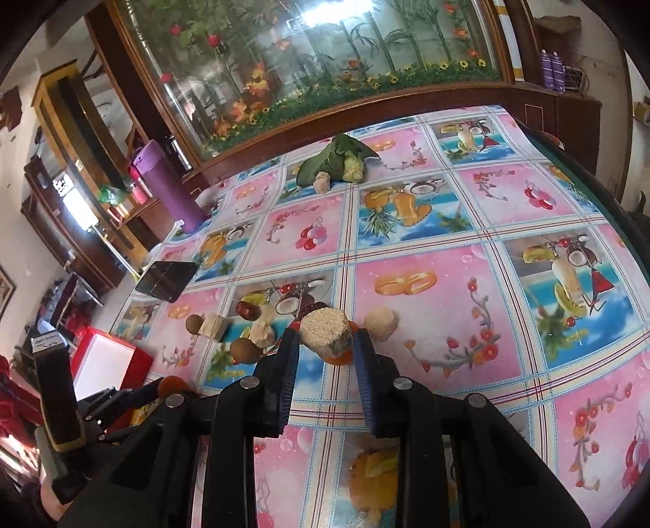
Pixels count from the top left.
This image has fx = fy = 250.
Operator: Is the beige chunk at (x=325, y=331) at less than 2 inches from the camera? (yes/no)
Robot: No
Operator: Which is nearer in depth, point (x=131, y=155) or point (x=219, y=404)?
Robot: Point (x=219, y=404)
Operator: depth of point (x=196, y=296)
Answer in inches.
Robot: 12 inches
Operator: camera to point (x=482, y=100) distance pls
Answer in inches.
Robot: 31 inches
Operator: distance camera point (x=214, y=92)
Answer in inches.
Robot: 40 inches
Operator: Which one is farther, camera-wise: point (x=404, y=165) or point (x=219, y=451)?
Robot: Point (x=404, y=165)
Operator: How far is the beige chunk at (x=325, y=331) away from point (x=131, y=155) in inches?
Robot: 91 inches
